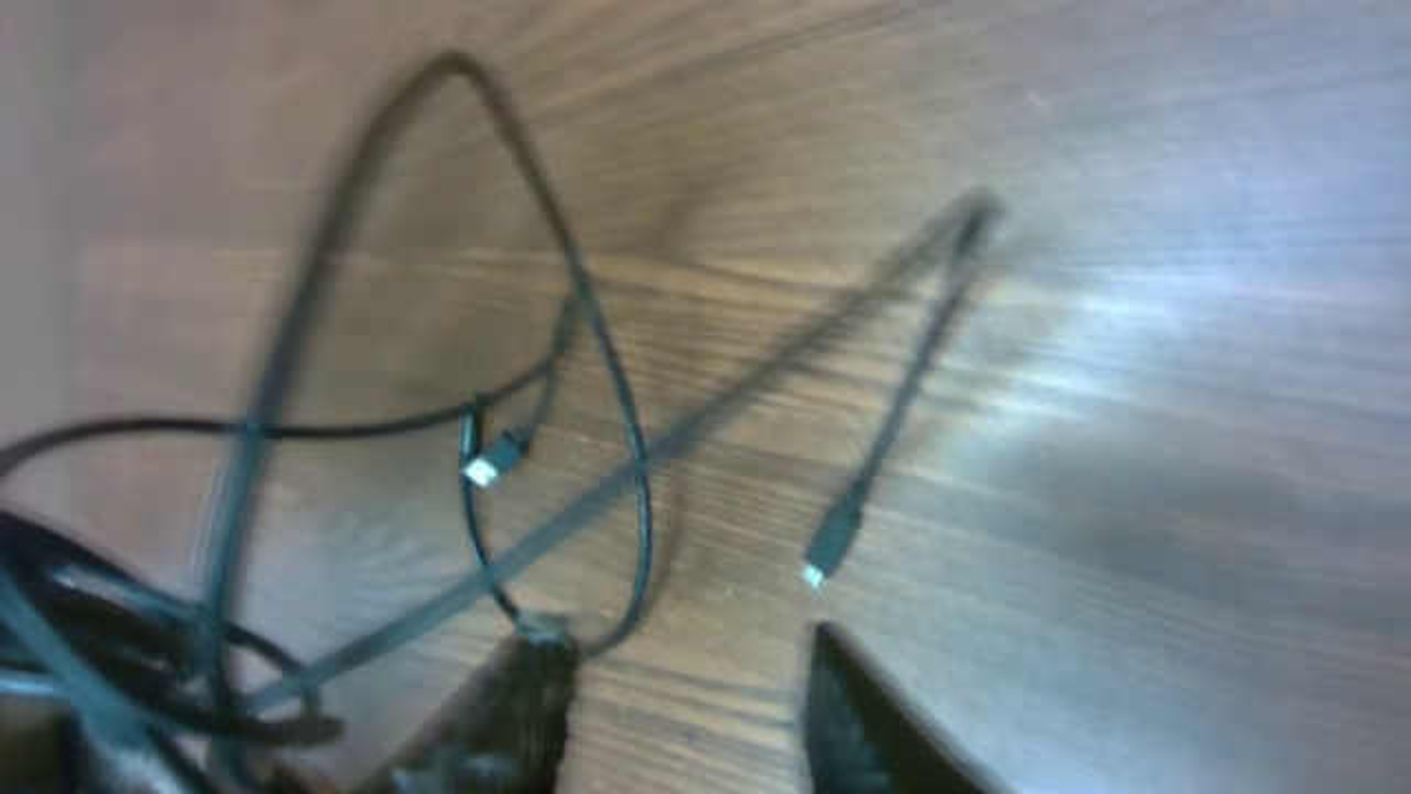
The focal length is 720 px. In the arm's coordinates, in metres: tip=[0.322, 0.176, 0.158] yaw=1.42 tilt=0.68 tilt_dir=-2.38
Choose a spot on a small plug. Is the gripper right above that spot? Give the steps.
Small plug: pixel (492, 464)
Spot straight below the gripper: (975, 485)
Error right in the picture ~ -0.233 m
Error up in the picture ~ -0.010 m, ignoring height (the point only appears above the landing spot because of the viewpoint)
Picture right, in the arm's axes = (cos(yaw), sin(yaw)) = (cos(1.42), sin(1.42)) = (0.150, 0.989)
Picture up, in the arm's axes = (-sin(yaw), cos(yaw)) = (-0.989, 0.150)
Move = error right * picture right + error up * picture up = -0.233 * (0.150, 0.989) + (-0.010) * (-0.989, 0.150) = (-0.025, -0.232) m
Target = tip + move = (0.322, 0.176) + (-0.025, -0.232) = (0.297, -0.056) m
Length of the move = sqrt((-0.025)**2 + (-0.232)**2) = 0.233 m
Lined up (within 0.02 m)? 0.233 >= 0.02, so no
